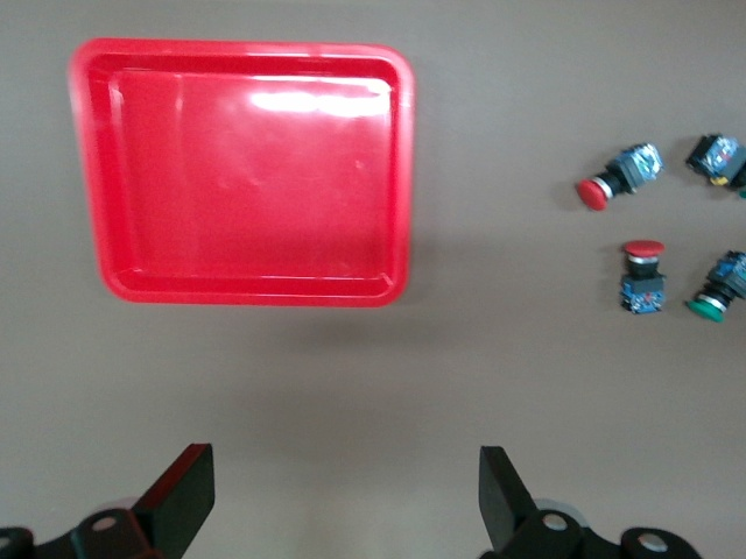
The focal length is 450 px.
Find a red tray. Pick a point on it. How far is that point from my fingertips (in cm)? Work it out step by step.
Where the fingertips would meet: at (348, 455), depth ~ 16.4 cm
Red tray: at (239, 175), depth ~ 48.3 cm
Forward = object depth - fingertip depth = 48.3 - 16.4 = 31.9 cm
Right of the fingertips ~ -13.7 cm
Down from the fingertips ~ -18.0 cm
Distance = sqrt(forward**2 + right**2 + down**2) = sqrt(31.9**2 + (-13.7)**2 + (-18.0)**2) = 39.1 cm
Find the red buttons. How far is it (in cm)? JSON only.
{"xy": [618, 177], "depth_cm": 46.9}
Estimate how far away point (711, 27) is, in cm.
45.1
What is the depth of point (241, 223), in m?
0.497
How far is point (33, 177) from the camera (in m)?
0.482
